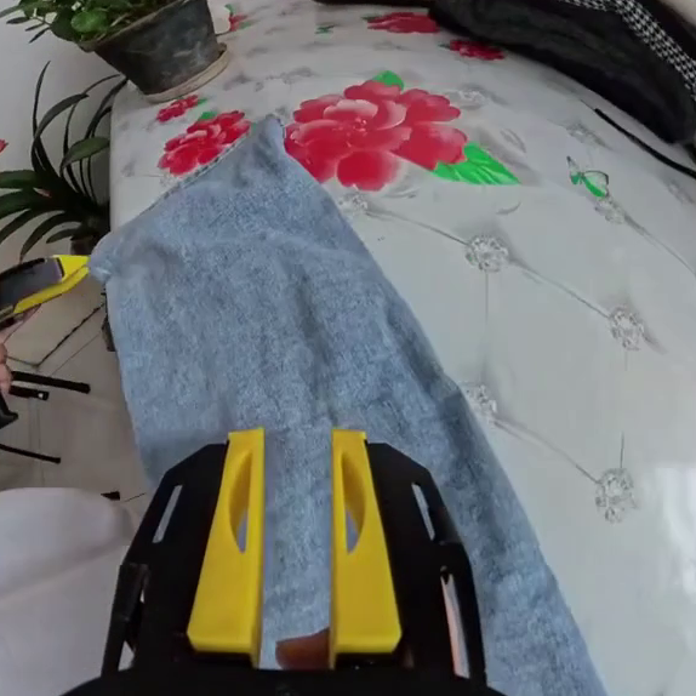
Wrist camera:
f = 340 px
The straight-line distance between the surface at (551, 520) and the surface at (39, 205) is 1.288 m.
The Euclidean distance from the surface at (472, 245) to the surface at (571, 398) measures 0.148 m.
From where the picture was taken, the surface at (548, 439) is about 0.227 m away.
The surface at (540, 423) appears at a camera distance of 0.232 m.
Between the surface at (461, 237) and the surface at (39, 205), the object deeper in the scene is the surface at (39, 205).
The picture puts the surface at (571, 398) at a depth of 0.235 m.
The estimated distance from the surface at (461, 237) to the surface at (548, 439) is 0.181 m.
